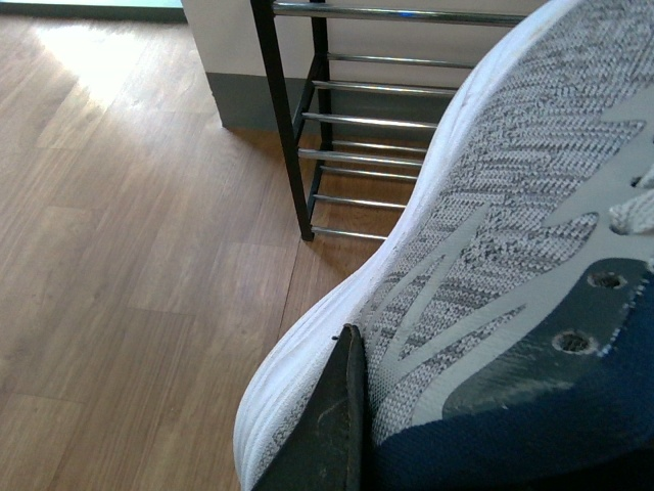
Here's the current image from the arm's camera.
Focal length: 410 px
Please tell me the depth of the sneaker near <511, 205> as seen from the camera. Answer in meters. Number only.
0.088
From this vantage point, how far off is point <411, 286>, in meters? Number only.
0.092
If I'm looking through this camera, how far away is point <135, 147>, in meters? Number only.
0.897
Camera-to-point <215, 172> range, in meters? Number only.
0.841
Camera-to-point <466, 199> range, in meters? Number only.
0.100
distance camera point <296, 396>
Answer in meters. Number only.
0.114
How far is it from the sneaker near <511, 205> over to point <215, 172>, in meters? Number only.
0.815
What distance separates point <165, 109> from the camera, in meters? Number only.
0.952
